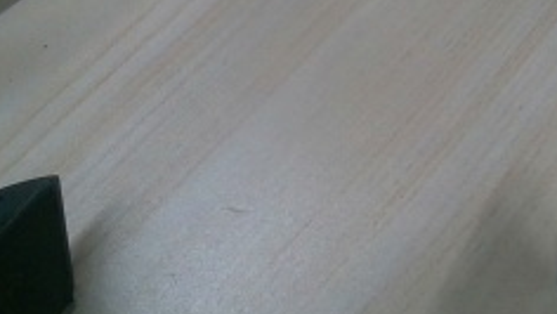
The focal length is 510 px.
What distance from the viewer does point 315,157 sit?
145mm

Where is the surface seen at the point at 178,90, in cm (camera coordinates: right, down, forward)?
(-3.0, -2.0, 15.3)

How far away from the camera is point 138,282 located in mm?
126

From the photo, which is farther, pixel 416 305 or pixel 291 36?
pixel 291 36

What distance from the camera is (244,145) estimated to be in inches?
5.72

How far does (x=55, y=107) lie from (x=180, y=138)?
0.04 meters

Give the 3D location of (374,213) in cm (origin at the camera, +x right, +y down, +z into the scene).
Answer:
(2.5, 1.5, 13.7)

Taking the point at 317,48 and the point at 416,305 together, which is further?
the point at 317,48

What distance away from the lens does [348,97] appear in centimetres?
15.4

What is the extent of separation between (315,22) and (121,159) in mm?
76

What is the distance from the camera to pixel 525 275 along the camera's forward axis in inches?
5.14

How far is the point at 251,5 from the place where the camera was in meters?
0.17

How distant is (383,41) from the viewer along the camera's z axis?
0.541 ft

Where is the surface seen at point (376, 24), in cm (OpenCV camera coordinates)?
(3.2, -4.3, 16.8)

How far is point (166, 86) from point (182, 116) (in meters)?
0.01

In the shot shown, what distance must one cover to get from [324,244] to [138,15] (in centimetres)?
9.6

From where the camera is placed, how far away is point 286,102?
153 millimetres

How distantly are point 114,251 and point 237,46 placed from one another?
7.3 cm

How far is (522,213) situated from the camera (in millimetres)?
138

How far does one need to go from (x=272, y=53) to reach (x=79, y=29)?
0.06 m
